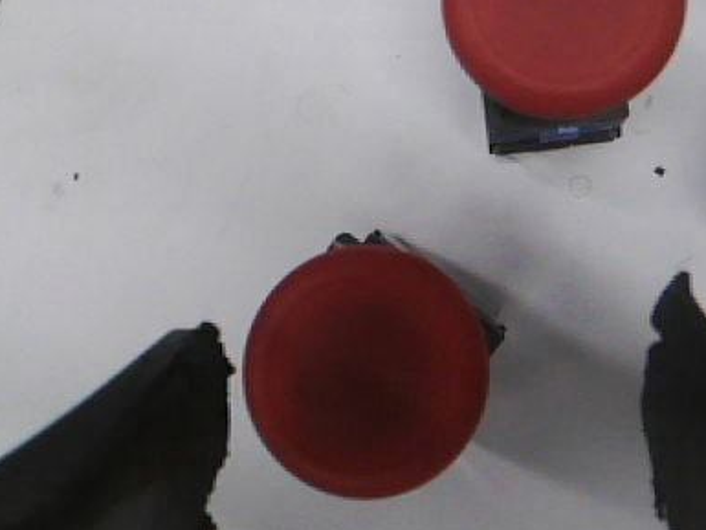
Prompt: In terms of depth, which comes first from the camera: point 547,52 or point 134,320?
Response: Point 547,52.

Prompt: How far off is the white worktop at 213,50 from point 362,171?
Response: Approx. 47 mm.

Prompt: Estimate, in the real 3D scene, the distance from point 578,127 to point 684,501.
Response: Approx. 87 mm.

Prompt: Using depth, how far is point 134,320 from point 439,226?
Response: Approx. 76 mm.

